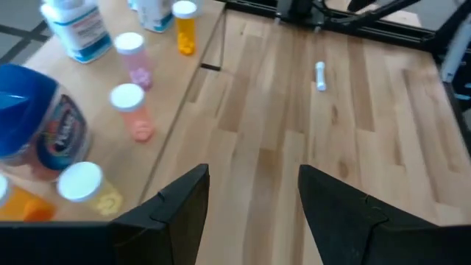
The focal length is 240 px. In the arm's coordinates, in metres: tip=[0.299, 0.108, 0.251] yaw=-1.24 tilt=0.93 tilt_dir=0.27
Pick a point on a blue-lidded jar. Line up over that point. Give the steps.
Blue-lidded jar: pixel (29, 126)
Where the gripper would land: (228, 253)
Error right in the picture ≈ -0.149 m
Error up in the picture ≈ 0.049 m
Picture right, in the arm's axes = (cos(yaw), sin(yaw)) = (cos(-1.24), sin(-1.24)) = (0.325, -0.946)
Picture up, in the arm's axes = (-sin(yaw), cos(yaw)) = (0.946, 0.325)
Move = error right · picture right + error up · picture up = -0.149 · (0.325, -0.946) + 0.049 · (0.946, 0.325) = (-0.002, 0.157) m
Goal = tip + move = (0.299, 0.108) + (-0.002, 0.157) = (0.297, 0.265) m
Distance to move = √((-0.002)² + 0.157²) = 0.157 m
Lined up already (within 0.02 m)? 0.157 ≥ 0.02, so no
